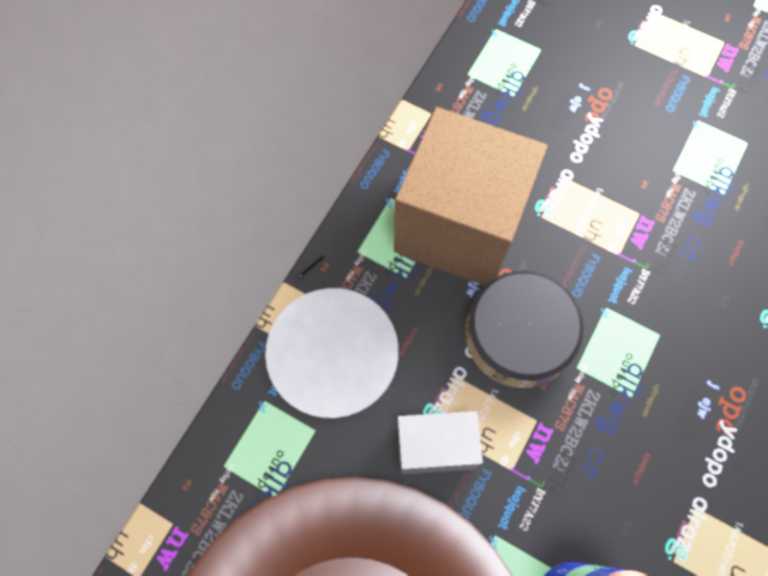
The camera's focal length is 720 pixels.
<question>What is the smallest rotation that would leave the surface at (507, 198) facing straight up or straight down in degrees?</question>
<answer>0</answer>
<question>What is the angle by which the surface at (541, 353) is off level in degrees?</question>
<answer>0</answer>
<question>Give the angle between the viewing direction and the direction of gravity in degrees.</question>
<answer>19</answer>
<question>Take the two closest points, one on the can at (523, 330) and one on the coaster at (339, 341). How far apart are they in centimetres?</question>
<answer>5</answer>
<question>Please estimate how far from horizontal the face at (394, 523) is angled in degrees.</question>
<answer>9</answer>
